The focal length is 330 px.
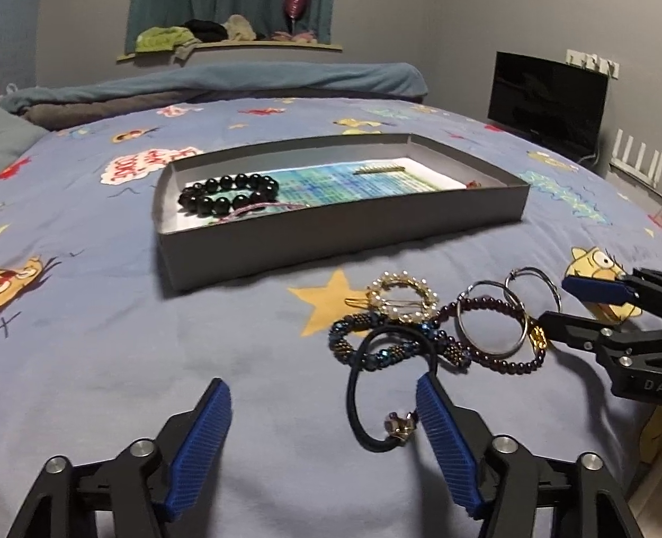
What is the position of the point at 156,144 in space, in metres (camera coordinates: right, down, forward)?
(-0.302, -0.226, 0.486)

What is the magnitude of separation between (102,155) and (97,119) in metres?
0.660

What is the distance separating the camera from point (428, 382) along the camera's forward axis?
0.343 ft

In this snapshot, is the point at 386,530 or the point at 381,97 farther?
the point at 381,97

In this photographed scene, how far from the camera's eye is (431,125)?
73.6cm

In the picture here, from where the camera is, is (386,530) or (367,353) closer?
(386,530)

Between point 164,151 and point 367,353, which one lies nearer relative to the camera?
point 367,353

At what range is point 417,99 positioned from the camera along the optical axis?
4.200 feet

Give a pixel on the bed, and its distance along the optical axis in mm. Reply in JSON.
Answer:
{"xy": [60, 373], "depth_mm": 106}

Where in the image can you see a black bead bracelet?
[230,193]

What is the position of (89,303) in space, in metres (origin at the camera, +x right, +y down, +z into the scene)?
(-0.137, 0.016, 0.148)

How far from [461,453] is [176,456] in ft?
0.236

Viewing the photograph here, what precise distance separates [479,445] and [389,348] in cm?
8.0

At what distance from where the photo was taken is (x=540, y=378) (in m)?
0.143

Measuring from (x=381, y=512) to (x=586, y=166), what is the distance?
65.69 inches

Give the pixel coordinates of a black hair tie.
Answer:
(378, 373)

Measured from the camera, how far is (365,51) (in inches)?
84.41

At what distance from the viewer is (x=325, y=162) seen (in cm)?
36.0

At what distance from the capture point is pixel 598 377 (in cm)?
14.0

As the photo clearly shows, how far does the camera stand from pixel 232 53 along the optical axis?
186.4 centimetres
